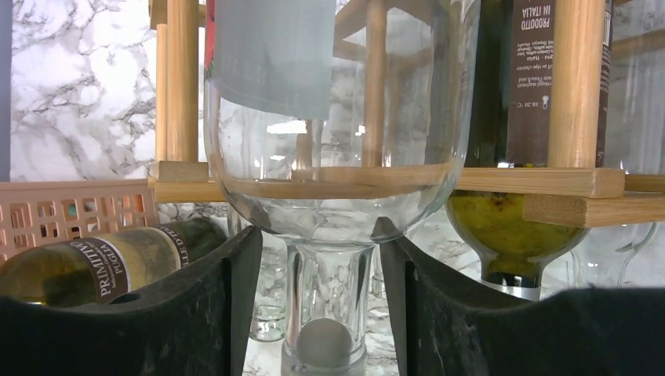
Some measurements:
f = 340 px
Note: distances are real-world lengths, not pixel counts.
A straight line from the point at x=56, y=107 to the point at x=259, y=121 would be 54.1 cm long.
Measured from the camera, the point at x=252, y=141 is 10.8 cm away.
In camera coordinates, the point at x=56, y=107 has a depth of 48.3 cm.
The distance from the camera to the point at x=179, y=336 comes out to 7.0 cm.
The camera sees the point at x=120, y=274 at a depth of 26.4 cm.
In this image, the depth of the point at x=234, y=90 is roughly 10.7 cm.
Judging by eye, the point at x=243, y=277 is 11.6 cm from the camera.
